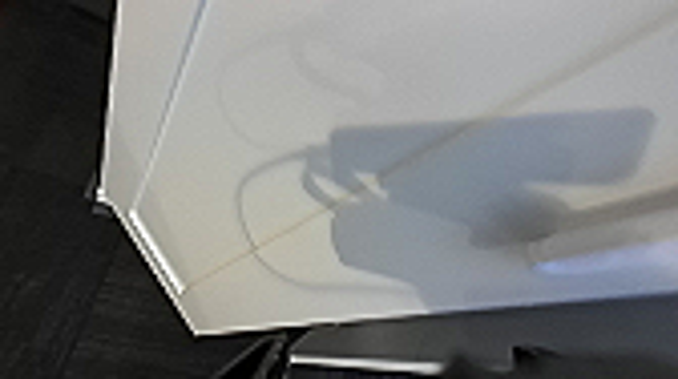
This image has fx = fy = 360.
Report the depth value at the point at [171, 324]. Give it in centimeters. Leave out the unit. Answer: 86.2
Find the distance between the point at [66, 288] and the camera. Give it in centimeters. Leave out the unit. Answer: 77.4
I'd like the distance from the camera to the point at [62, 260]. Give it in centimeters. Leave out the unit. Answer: 78.6
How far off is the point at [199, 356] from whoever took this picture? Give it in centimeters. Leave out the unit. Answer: 87.3
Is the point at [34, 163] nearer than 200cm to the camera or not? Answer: Yes
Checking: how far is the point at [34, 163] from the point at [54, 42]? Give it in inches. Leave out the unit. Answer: 13.6
